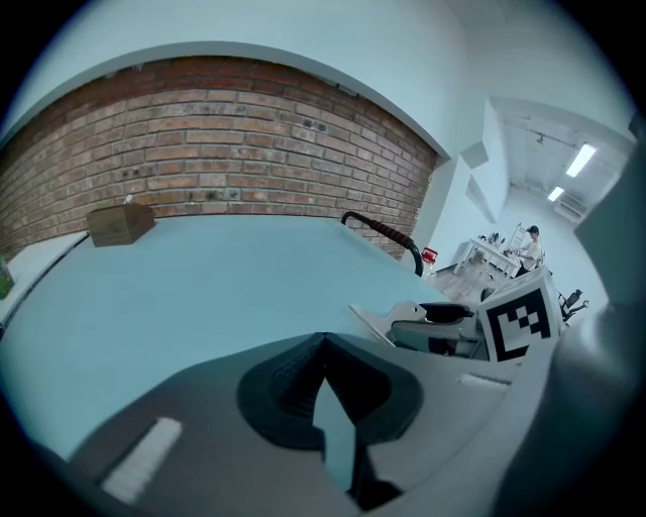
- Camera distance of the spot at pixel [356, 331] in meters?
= 0.233
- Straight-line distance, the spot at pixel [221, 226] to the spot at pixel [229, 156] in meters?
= 0.296
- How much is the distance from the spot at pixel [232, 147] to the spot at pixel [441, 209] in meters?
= 1.444
